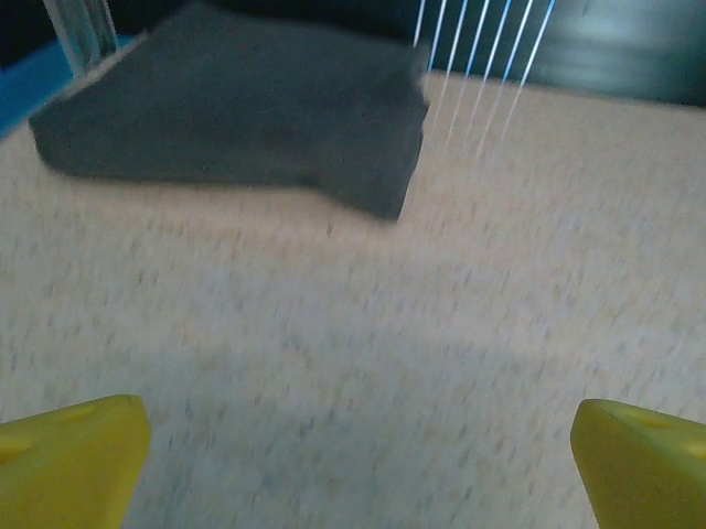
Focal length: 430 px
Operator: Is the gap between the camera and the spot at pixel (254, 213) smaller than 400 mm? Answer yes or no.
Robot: Yes.
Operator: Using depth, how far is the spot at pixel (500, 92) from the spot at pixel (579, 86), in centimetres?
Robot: Approximately 8.6 cm.
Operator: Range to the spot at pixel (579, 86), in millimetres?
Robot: Approximately 413 mm.
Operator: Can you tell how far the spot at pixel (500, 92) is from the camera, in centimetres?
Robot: Approximately 39.6 cm.
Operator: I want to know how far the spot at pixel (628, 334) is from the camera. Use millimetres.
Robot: Approximately 212 mm.
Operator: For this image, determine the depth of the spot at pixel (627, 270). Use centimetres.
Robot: Approximately 24.4 cm.
